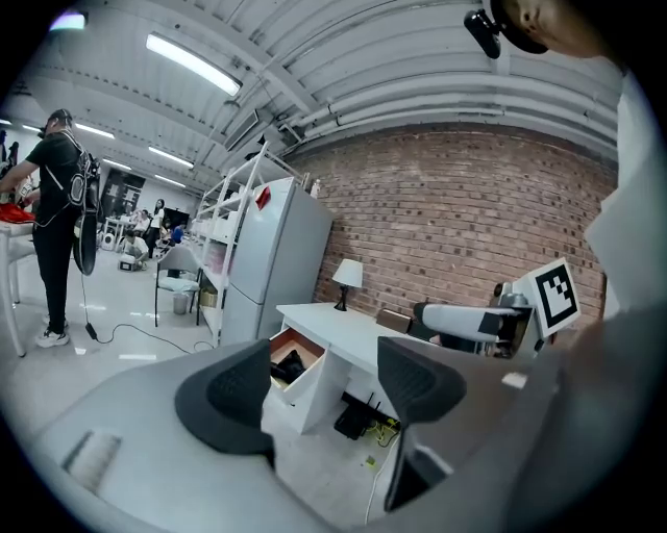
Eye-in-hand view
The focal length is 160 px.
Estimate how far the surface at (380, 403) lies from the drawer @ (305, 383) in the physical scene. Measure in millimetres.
Around 698mm
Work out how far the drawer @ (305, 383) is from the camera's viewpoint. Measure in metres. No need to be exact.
Around 0.62m
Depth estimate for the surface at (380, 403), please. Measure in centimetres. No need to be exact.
Around 88cm
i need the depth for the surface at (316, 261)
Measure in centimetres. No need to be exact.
Around 131cm
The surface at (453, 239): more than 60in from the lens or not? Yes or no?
No
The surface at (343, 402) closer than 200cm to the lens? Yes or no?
Yes
